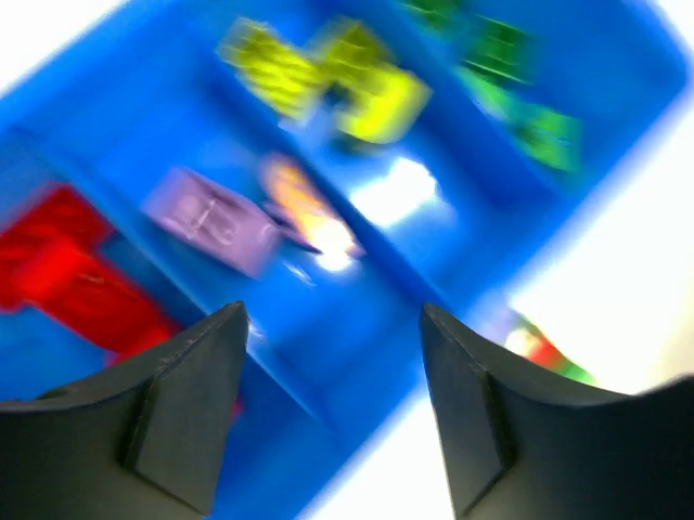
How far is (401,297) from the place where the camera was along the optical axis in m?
0.254

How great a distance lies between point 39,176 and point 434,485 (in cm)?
27.3

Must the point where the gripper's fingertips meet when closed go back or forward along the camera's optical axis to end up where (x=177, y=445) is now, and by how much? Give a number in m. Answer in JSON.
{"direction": "back", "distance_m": 0.059}

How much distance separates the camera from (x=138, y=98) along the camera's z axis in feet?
0.668

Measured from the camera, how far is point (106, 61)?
0.165m

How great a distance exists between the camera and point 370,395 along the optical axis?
197 millimetres

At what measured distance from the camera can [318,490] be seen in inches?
6.55

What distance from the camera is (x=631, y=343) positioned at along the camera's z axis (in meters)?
0.290

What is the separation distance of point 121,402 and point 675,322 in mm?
351

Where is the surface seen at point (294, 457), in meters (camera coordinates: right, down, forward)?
(-0.027, 0.093, 0.200)

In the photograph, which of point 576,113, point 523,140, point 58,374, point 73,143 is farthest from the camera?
point 576,113

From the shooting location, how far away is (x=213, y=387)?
11.4cm

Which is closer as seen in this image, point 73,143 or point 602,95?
point 73,143

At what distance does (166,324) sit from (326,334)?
87mm

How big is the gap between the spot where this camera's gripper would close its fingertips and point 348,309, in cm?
10.3

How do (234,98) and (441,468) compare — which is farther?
(441,468)

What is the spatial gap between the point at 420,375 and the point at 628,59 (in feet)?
0.660

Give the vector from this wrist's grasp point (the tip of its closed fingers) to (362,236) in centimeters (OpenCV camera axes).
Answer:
(1.3, -3.1, 8.0)

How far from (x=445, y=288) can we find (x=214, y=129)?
15.6cm

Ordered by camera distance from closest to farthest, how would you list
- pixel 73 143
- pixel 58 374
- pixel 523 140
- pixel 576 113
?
pixel 73 143
pixel 58 374
pixel 523 140
pixel 576 113

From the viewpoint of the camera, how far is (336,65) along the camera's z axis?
0.230 meters

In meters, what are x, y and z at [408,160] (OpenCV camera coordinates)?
(0.035, -0.061, 0.260)

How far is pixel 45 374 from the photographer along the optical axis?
213 mm

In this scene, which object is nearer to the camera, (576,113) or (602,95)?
(602,95)

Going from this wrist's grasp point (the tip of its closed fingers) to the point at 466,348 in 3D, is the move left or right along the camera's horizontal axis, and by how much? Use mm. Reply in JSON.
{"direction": "right", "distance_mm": 34}

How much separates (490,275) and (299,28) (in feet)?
0.586

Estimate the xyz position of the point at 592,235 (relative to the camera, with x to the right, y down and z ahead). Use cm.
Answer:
(16.4, -1.7, 28.6)
